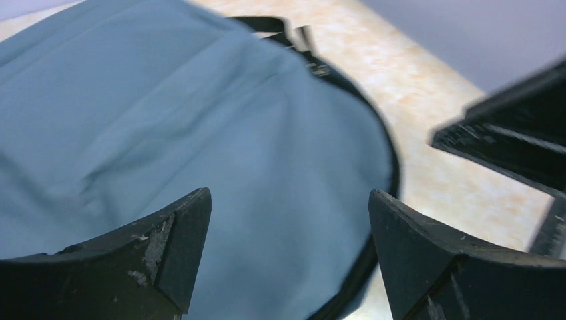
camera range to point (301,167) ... 26.5 centimeters
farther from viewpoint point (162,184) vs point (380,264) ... point (162,184)
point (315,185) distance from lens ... 25.8 centimeters
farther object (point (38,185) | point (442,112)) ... point (442,112)
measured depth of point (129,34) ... 29.5 centimeters
